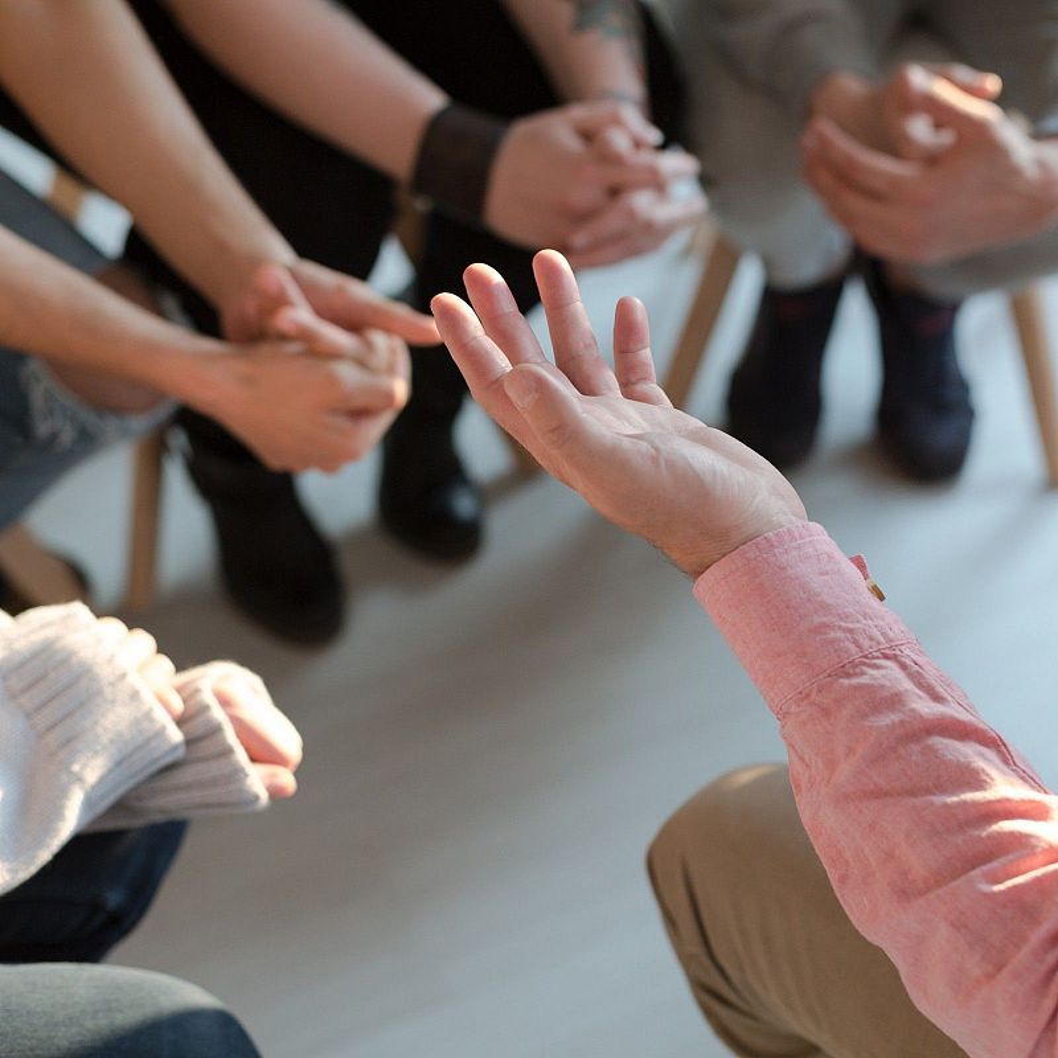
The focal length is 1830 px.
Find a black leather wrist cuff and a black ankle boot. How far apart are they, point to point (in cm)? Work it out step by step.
Black leather wrist cuff: at (458, 160), depth ≈ 134.2 cm
Black ankle boot: at (270, 546), depth ≈ 152.3 cm
Offset in the image plane ≈ 32.8 cm
Depth offset = 152.3 − 134.2 = 18.1 cm
Total distance = √(offset in the image plane² + depth offset²) = √(32.8² + 18.1²) = 37.5 cm
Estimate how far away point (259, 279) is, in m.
1.258
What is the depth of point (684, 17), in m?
1.460
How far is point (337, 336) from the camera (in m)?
1.245
